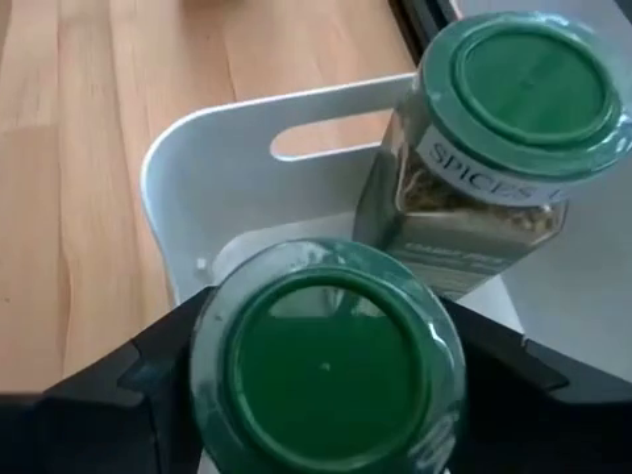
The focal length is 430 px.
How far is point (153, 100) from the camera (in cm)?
22.7
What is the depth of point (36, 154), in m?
0.217
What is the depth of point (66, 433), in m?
0.040
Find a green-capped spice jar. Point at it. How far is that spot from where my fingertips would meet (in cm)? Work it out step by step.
Where the fingertips would meet: pixel (305, 309), depth ≈ 10.9 cm
Green-capped spice jar: pixel (518, 119), depth ≈ 8.4 cm
Ahead = object depth - fingertip depth = 8.4 - 10.9 = -2.5 cm
Right of the fingertips ≈ 4.0 cm
Down from the fingertips ≈ -4.2 cm
Total distance = sqrt(ahead^2 + right^2 + down^2) = sqrt((-2.5)^2 + 4.0^2 + (-4.2)^2) = 6.3 cm
